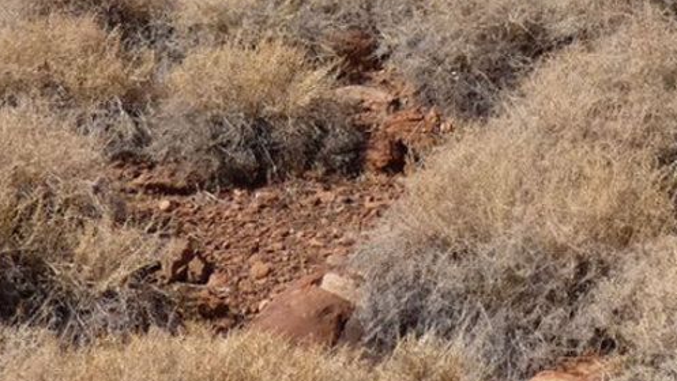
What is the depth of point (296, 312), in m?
3.869
